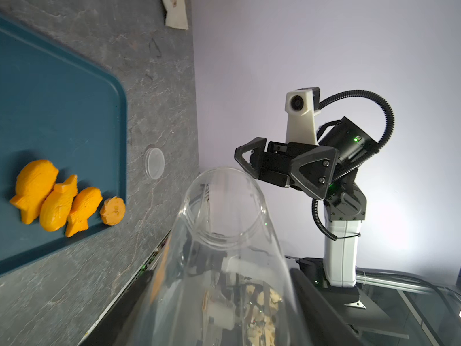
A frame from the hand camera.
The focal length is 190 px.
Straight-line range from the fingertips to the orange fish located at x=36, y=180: 20.8cm.
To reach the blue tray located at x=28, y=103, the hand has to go left.
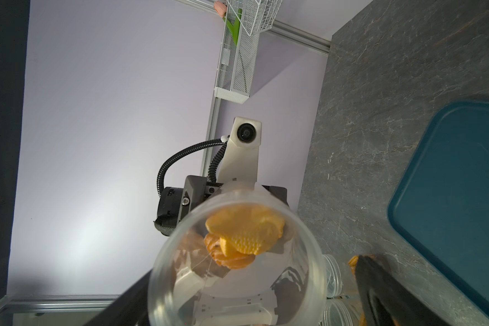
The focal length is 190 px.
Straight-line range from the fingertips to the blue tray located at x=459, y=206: 32.3cm.
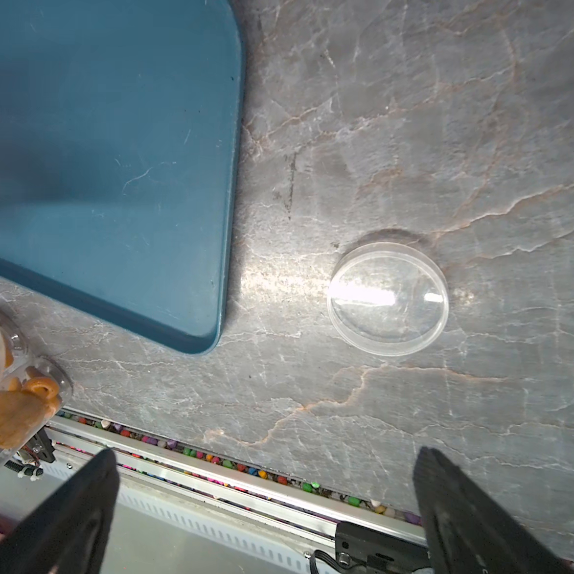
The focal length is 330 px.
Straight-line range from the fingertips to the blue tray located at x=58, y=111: 23.9cm.
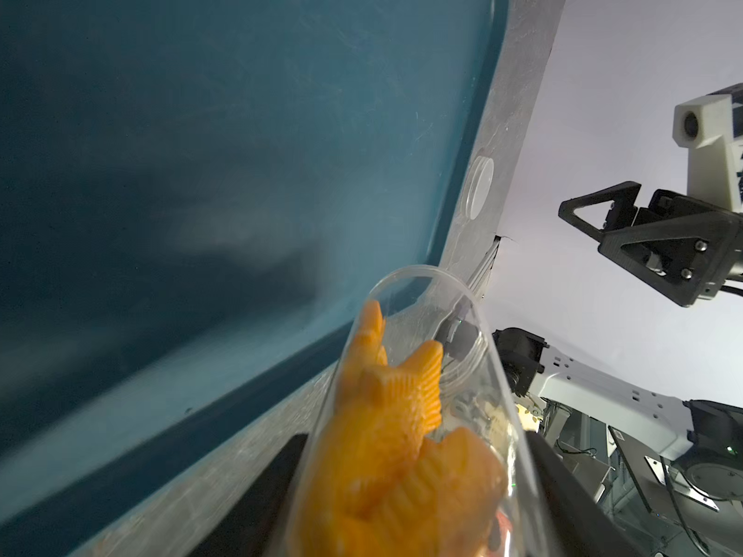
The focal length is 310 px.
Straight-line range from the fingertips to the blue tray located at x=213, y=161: 9.4cm.
